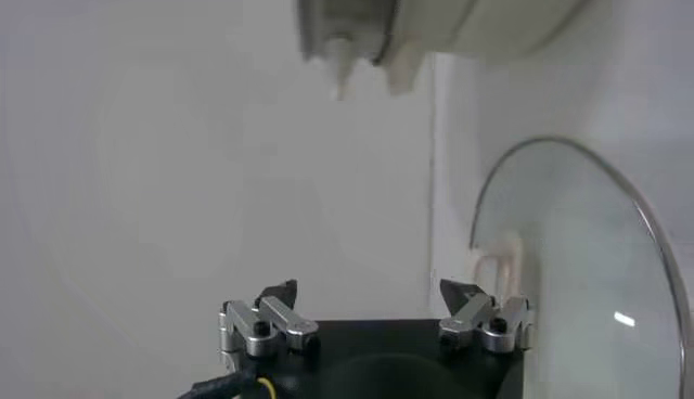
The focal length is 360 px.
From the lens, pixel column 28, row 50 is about 589mm away.
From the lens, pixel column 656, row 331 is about 217mm away.
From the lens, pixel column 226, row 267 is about 651mm away.
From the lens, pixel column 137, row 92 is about 604mm away.
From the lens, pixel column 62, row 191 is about 616mm away.
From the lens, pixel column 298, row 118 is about 627mm away.
